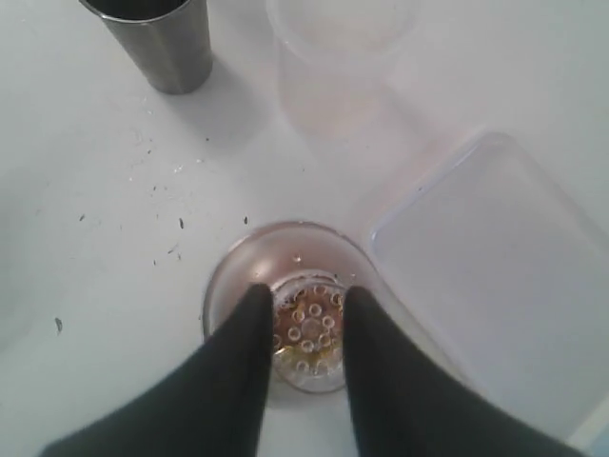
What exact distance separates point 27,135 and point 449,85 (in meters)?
0.366

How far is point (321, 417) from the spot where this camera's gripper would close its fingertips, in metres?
0.262

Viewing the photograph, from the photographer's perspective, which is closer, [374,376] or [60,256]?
[374,376]

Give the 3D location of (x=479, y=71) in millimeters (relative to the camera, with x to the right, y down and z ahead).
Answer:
(160, -123, 430)

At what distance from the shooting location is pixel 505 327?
0.372m

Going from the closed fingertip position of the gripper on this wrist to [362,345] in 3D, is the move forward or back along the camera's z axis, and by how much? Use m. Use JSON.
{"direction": "back", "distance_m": 0.024}

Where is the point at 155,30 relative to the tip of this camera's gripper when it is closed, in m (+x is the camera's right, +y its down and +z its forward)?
(-0.096, -0.146, 0.181)

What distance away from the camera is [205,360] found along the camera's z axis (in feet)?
0.269

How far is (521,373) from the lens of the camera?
36.4cm

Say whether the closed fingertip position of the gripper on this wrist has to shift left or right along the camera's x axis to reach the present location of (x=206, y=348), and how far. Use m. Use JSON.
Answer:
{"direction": "left", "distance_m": 0.020}

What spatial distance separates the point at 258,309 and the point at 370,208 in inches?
11.77

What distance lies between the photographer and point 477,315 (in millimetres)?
373

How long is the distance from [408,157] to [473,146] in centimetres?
5.8

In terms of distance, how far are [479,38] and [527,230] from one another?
184 mm

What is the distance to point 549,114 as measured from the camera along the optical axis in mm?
422

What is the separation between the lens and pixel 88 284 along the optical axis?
0.366 metres

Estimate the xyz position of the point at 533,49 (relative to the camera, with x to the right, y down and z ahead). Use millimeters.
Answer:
(213, -147, 439)

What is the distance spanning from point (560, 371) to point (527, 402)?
36 mm

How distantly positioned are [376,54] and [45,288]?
29.9cm

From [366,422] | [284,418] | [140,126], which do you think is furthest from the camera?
[140,126]

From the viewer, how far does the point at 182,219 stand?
383mm

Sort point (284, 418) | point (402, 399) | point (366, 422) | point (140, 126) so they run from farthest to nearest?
point (140, 126) → point (284, 418) → point (366, 422) → point (402, 399)

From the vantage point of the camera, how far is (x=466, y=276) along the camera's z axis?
38.1 cm

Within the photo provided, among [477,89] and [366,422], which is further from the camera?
[477,89]

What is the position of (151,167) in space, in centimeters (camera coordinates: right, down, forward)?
(-12.6, -3.4, 39.3)

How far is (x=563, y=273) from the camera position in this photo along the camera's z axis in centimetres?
38.5

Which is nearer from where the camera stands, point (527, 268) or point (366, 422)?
point (366, 422)
